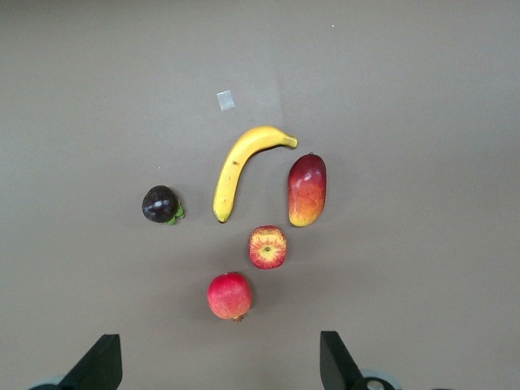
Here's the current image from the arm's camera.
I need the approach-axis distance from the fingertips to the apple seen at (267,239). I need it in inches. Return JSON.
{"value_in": 15.3}
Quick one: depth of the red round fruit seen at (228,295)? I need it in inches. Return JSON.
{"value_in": 22.2}
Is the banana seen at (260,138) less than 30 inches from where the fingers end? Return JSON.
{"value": true}
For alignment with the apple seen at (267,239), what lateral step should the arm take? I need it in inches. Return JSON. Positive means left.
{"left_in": -1.9}
